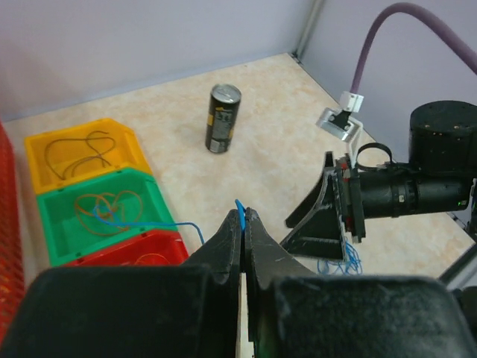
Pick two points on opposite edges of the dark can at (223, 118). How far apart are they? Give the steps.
Physical size ≈ 5.2 cm
Edges: (208, 117), (236, 120)
Apparent size = √((236 - 208)² + (120 - 117)²) = 28 px
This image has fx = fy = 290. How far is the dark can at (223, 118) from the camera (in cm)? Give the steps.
Distance from the camera = focal length × physical size / apparent size = 290 × 5.2 / 28 = 53.9 cm
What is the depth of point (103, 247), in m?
0.408
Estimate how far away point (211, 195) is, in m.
0.577
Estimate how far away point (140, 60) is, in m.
0.663
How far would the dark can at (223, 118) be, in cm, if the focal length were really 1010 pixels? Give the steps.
Distance from the camera = focal length × physical size / apparent size = 1010 × 5.2 / 28 = 187.6 cm
